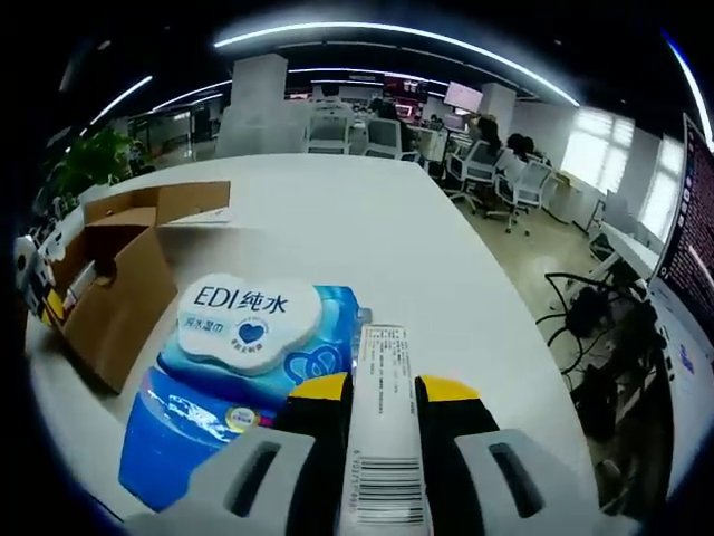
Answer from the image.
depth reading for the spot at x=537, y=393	0.159 m
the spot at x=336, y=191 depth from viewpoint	0.478 m
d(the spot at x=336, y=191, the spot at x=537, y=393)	0.488 m
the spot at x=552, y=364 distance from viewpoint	0.184 m
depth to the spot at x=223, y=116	0.751 m
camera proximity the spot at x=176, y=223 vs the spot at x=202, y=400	the spot at x=202, y=400
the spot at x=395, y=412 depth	0.080 m
